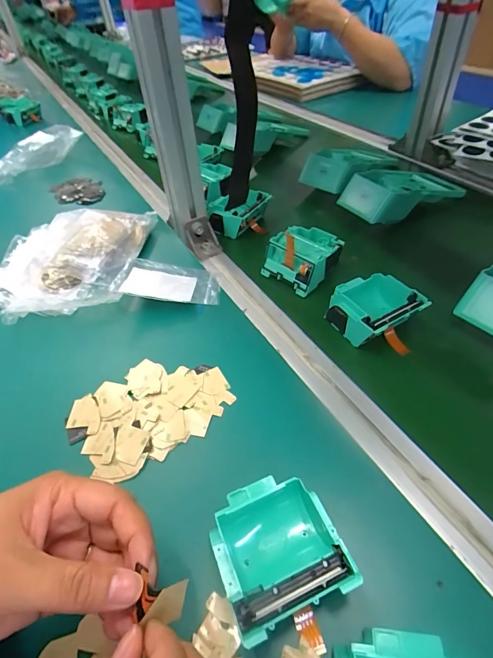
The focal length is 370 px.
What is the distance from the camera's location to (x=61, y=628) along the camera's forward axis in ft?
0.770

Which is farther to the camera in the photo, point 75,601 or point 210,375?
point 210,375

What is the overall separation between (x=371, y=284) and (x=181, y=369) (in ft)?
0.720

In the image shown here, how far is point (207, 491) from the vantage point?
11.44 inches

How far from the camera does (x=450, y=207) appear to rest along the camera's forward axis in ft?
1.831

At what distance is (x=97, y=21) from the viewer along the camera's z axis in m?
2.014

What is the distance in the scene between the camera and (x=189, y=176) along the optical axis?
0.466 metres

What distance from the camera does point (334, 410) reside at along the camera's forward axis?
327 mm

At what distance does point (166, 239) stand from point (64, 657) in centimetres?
44.4

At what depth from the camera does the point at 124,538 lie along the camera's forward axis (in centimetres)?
19.4

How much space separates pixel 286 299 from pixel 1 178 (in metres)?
0.653

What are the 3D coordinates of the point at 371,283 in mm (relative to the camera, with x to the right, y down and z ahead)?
(135, -49, 400)

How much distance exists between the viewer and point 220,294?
1.459 feet

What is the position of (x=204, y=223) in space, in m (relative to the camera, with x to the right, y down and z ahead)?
(-0.056, -0.141, 0.502)

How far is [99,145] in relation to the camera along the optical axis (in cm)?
83.9

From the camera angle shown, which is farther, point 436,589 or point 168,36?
point 168,36

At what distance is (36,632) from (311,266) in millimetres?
381

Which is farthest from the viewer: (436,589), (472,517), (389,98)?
(389,98)

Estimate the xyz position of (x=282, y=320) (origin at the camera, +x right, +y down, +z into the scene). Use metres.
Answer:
(0.040, -0.009, 0.410)

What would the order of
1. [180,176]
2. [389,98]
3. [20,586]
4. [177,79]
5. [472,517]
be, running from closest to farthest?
[20,586] < [472,517] < [177,79] < [180,176] < [389,98]

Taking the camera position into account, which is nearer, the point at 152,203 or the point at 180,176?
the point at 180,176

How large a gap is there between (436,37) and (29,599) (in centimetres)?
79.8

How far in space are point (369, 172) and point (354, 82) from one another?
0.618 m
